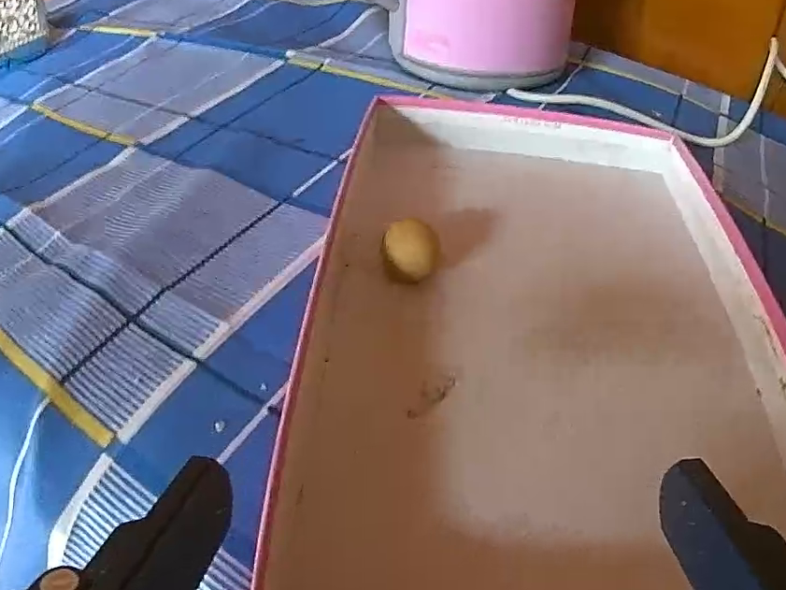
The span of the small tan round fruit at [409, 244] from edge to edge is 23 mm.
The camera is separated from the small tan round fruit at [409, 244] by 230 mm.
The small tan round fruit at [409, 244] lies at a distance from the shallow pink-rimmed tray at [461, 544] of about 119 mm.
